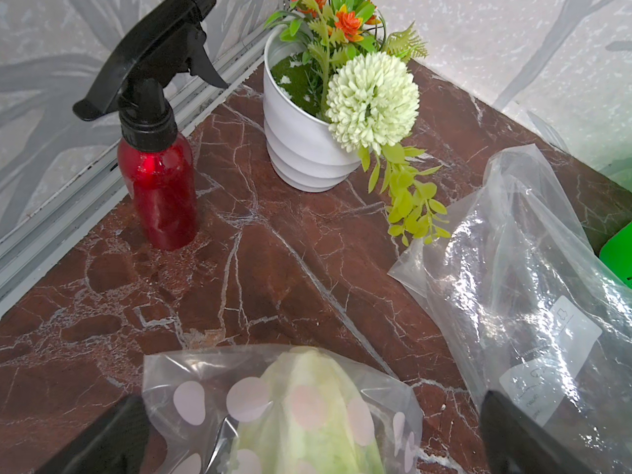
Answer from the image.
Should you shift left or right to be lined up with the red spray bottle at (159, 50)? left
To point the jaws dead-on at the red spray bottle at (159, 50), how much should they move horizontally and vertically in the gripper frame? 0.080 meters to the left and 0.085 meters up
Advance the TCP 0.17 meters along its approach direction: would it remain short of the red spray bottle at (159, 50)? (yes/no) no
